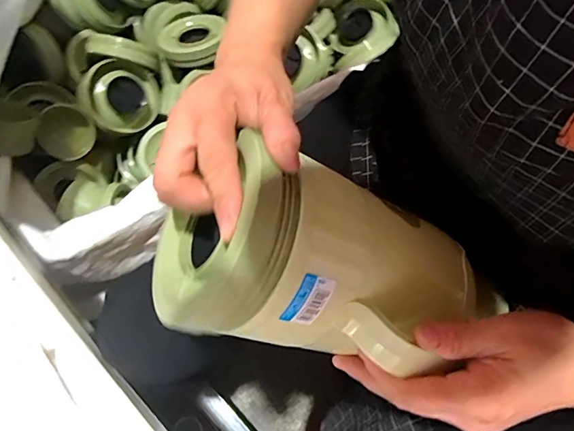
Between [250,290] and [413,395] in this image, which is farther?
[413,395]

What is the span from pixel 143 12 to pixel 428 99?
0.780 m

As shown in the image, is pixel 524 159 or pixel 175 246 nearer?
pixel 524 159

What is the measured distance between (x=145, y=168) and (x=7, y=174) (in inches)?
9.16

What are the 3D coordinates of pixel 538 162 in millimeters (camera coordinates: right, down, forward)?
(140, -29, 247)

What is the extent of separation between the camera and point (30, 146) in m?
0.766

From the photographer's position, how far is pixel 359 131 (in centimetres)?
44.4

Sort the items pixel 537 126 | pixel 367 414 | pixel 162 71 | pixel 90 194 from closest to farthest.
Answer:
1. pixel 537 126
2. pixel 367 414
3. pixel 90 194
4. pixel 162 71

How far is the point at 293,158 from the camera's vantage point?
0.814ft

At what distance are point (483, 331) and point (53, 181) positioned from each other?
0.785 meters

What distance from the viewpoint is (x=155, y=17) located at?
0.869 metres

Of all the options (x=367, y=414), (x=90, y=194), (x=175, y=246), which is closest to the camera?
(x=175, y=246)

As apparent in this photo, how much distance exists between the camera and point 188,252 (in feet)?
0.996

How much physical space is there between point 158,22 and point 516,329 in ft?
2.768

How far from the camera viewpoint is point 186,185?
0.834 feet

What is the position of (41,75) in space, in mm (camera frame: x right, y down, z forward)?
(-529, -299, 921)

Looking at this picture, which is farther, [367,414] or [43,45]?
[43,45]

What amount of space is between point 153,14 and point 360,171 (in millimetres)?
664

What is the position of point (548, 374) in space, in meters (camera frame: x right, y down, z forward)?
(0.156, 0.095, 0.262)

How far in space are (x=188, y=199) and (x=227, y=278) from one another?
5.8cm

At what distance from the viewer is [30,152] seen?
76.9 cm

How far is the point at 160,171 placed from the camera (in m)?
0.253

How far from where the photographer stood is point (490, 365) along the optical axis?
26.7 cm
